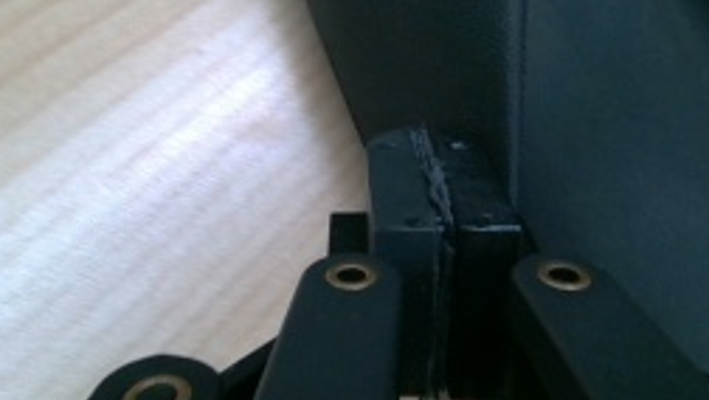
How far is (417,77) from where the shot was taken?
0.099m

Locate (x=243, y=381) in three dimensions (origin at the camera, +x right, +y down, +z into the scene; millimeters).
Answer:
(-12, 20, 68)

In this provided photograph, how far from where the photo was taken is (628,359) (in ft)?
0.201

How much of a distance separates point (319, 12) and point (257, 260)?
0.055 metres

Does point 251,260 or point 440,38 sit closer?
point 440,38

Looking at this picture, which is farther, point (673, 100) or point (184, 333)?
point (673, 100)

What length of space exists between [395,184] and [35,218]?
2.81 inches

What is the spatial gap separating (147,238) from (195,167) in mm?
17

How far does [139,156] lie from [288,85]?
35 millimetres

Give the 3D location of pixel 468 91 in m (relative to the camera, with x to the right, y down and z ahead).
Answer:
(0.018, -0.017, 0.095)

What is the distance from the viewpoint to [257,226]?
124mm

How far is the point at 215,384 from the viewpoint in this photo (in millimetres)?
61

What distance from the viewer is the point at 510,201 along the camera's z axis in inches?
3.43

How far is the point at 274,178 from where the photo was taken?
0.128 meters

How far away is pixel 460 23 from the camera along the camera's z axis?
0.094 m

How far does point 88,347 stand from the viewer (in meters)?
0.111

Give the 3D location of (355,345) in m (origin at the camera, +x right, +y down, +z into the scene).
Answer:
(0.000, 0.015, 0.064)

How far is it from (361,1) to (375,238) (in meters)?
0.047

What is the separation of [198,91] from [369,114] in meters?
0.041

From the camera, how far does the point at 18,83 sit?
12.1cm

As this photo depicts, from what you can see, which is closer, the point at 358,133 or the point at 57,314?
the point at 57,314
